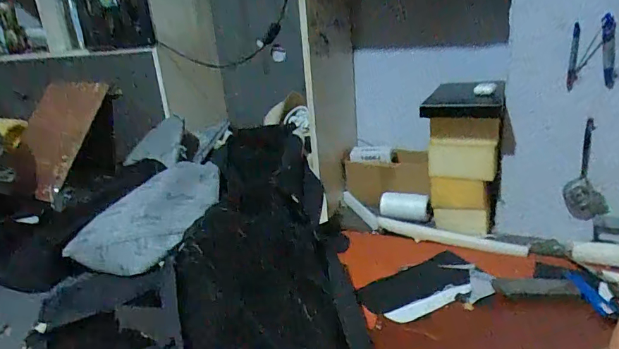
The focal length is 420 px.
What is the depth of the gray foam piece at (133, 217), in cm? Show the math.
Edges: (83, 265), (217, 166)
True span across the line of sight ≈ 40.7 cm
Span in pixels = √((217 − 83)² + (265 − 166)²) = 167 px
Depth = focal length × true span / span in pixels = 420 × 40.7 / 167 = 102.4 cm
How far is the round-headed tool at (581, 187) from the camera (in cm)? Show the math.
Edges: (588, 118), (604, 214)
True span across the line of sight ≈ 21.3 cm
Span in pixels = √((604 − 588)² + (214 − 118)²) = 97 px
Depth = focal length × true span / span in pixels = 420 × 21.3 / 97 = 92.2 cm
